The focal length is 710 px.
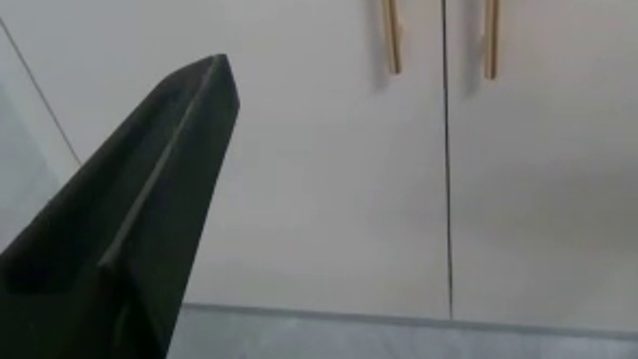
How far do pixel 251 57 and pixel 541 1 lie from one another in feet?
0.86

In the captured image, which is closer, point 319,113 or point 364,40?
point 364,40

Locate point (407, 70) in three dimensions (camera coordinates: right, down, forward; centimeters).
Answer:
(8.0, -9.8, 62.1)

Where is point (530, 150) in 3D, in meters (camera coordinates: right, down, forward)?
(0.209, -0.027, 0.668)

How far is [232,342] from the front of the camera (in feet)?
3.55

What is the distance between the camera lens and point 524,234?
77.2 cm

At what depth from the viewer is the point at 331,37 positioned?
60.8 centimetres

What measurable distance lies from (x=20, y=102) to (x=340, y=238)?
14.32 inches

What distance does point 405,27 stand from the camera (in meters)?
0.58

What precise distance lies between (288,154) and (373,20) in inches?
7.97

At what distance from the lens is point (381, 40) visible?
1.964 ft

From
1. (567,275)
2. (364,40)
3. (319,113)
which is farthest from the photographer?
(567,275)

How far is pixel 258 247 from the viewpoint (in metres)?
0.88

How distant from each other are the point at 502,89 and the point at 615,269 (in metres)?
0.32

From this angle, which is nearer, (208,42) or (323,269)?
(208,42)

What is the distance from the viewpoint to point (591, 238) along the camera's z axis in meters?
0.76

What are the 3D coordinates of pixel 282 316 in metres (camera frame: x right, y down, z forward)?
(-0.049, 0.203, 1.091)

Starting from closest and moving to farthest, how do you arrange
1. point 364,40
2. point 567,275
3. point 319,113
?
point 364,40 → point 319,113 → point 567,275

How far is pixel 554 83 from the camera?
597 mm

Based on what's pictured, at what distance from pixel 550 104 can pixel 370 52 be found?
172 mm

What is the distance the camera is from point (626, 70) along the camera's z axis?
57.0 centimetres

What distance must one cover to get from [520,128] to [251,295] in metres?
0.46

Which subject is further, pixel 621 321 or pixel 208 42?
pixel 621 321
